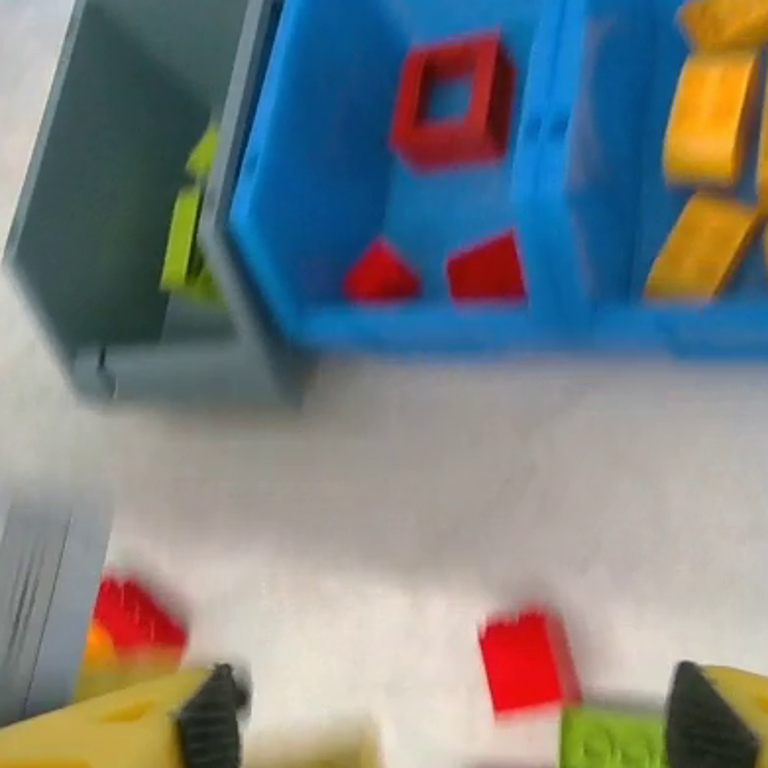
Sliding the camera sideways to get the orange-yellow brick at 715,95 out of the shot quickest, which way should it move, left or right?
Left.
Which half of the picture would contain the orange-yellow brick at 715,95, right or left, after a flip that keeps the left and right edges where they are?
Right.
